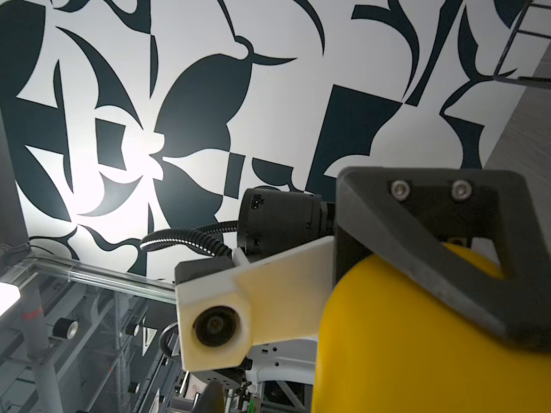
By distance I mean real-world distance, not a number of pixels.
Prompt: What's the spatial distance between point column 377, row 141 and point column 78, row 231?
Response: ~680 mm

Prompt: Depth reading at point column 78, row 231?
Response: ~738 mm

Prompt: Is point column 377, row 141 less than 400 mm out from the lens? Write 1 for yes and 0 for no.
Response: 0

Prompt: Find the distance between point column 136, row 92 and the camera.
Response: ~597 mm

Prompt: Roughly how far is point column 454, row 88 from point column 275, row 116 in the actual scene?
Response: ~313 mm

